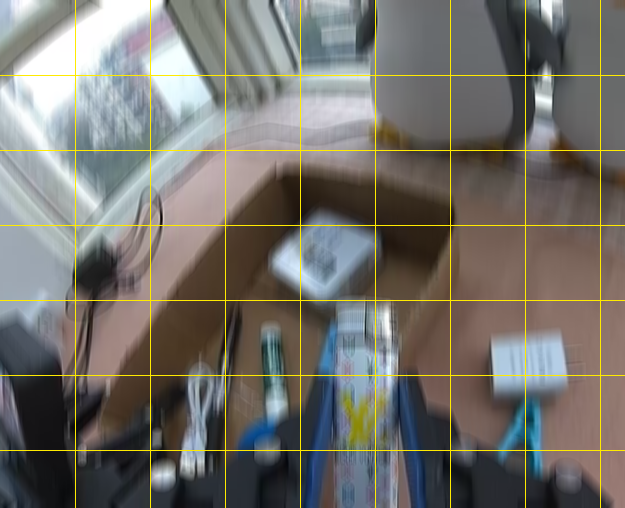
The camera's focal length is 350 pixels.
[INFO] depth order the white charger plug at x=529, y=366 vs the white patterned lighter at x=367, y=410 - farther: the white charger plug
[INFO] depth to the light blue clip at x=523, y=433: 150 millimeters
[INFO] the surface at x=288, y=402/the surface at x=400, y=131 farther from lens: the surface at x=400, y=131
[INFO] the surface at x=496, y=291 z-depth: 224 millimeters
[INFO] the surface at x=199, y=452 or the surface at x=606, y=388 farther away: the surface at x=199, y=452
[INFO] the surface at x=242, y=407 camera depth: 237 millimeters
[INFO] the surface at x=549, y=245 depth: 229 millimeters
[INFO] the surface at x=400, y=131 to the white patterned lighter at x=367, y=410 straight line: 318 millimeters
